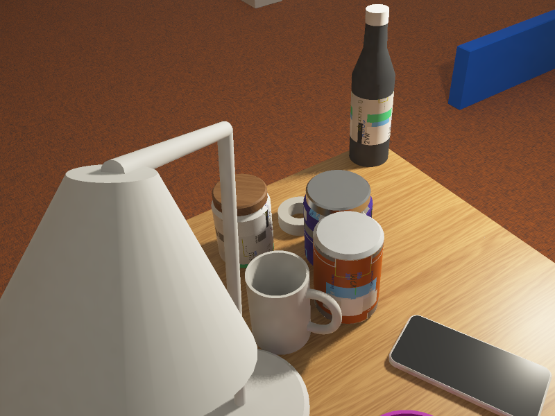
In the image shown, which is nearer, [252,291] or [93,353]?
[93,353]

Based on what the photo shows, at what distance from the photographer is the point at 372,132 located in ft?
2.68

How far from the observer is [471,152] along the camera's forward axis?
2.13 metres

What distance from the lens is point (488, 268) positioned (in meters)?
0.69

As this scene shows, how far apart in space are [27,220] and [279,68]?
137.4 centimetres

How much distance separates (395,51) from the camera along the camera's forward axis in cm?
281.0

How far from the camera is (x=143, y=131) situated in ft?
7.77

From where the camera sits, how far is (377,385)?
1.887ft

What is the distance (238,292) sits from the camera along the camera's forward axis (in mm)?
483

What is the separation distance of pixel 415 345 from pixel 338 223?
0.500 feet

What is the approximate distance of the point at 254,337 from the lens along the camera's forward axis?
61.7 centimetres

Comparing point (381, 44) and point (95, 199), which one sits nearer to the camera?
point (95, 199)

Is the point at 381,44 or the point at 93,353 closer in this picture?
the point at 93,353

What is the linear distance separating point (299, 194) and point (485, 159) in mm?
1481

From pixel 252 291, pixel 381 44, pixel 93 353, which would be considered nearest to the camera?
pixel 93 353

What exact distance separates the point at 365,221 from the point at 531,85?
2212 millimetres

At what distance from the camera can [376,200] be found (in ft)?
2.61

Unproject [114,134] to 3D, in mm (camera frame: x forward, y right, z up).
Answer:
(2365, -682, 309)

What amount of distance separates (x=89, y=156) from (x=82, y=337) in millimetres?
2150

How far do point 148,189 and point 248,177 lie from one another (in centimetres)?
43.9

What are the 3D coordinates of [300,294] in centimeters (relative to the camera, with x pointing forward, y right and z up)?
(56.0, 2.3, -8.5)

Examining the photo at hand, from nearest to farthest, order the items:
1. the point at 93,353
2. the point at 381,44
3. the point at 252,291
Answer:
the point at 93,353, the point at 252,291, the point at 381,44

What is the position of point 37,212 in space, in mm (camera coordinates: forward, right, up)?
(1997, -848, -16)
